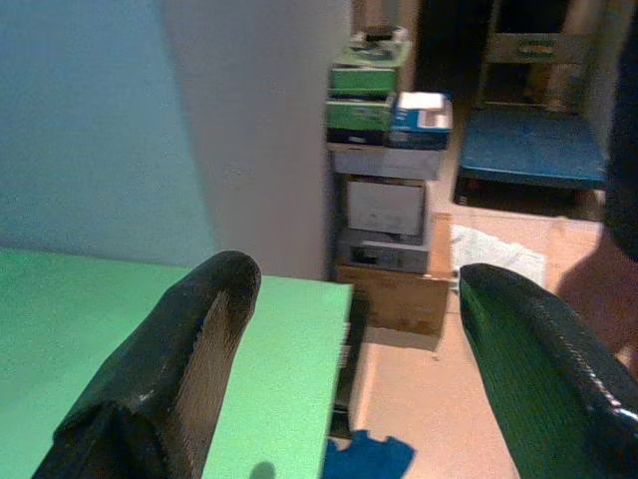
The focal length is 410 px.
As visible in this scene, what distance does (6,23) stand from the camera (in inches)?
13.41

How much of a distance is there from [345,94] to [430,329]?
0.62m

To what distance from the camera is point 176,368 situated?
6.3 cm

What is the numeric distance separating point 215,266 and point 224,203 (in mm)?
365

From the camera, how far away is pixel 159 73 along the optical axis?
0.34 m

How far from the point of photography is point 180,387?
0.06 metres

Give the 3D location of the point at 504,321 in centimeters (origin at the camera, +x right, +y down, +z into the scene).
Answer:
(3.6, 1.6, 8.0)

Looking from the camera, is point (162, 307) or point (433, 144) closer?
point (162, 307)

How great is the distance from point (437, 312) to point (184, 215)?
761 millimetres

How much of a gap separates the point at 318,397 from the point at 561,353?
0.28 meters

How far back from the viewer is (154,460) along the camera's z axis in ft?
0.20

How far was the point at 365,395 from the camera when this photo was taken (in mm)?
934

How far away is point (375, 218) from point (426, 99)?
1.092ft

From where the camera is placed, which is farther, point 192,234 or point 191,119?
point 192,234

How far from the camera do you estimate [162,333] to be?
67mm

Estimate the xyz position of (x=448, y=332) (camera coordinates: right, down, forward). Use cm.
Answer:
(33.0, 24.3, 106.6)

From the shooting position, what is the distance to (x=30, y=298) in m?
0.45

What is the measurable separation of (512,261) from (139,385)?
1.37 m

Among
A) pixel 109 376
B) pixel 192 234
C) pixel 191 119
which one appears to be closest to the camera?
pixel 109 376

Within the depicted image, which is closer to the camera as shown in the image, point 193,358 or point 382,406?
point 193,358

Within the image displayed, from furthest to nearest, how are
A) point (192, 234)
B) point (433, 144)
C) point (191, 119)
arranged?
point (433, 144) → point (192, 234) → point (191, 119)

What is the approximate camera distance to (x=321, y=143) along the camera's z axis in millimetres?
850

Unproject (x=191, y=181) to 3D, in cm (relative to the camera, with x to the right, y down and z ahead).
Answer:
(-12.7, -5.7, 39.2)
